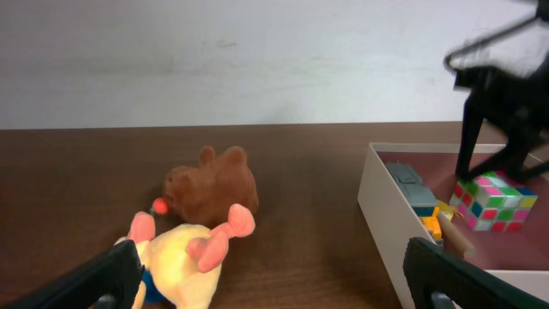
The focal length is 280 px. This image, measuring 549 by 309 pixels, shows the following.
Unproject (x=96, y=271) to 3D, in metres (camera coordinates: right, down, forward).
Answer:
(-0.047, 0.031, 0.072)

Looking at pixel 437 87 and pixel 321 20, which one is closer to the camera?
pixel 321 20

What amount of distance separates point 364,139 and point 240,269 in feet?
1.269

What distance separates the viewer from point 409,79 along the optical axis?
612mm

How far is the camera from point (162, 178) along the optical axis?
43.8 centimetres

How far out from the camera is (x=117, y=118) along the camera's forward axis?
58.8 centimetres

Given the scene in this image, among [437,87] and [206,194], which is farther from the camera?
[437,87]

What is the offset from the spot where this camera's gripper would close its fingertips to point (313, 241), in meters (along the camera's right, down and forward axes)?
(0.046, 0.069, 0.236)

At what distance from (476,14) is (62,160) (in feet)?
2.742

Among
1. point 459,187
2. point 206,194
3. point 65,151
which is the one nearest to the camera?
point 206,194

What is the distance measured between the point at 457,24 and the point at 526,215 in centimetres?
41.9

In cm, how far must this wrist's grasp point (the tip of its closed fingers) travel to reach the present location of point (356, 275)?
23.2

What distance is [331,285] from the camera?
28.0 centimetres

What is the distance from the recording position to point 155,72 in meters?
0.552

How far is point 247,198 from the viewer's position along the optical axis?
332 mm

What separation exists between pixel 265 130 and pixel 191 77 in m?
0.185

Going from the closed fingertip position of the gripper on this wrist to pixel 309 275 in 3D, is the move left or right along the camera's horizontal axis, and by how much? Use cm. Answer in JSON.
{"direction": "right", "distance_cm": 3.6}

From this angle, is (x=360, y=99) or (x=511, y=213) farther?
(x=360, y=99)

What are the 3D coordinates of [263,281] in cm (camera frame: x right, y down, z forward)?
(-1.2, 12.8, 28.2)

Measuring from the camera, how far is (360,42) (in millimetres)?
565

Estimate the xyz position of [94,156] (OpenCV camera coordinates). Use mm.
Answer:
(-321, 3, 490)

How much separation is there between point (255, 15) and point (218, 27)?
7.3cm

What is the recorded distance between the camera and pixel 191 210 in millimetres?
324

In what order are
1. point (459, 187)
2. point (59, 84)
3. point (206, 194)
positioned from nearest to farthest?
point (206, 194) < point (459, 187) < point (59, 84)

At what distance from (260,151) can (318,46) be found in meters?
0.244

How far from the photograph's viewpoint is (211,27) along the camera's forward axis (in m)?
0.523

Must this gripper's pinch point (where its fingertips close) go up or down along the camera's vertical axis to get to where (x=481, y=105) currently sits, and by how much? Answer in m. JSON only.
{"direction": "up", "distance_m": 0.078}
